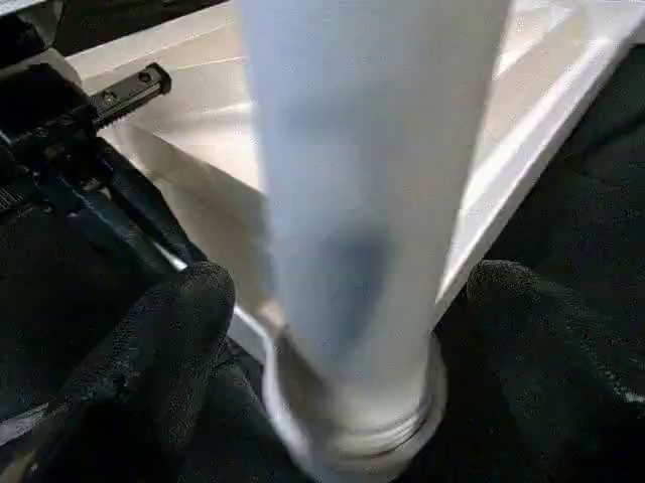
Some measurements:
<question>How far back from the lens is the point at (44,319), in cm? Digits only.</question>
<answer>22.9</answer>
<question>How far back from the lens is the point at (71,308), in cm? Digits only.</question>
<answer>23.3</answer>
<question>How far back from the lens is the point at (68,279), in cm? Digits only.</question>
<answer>24.9</answer>
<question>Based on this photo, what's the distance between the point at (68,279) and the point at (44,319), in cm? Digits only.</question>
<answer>3.0</answer>
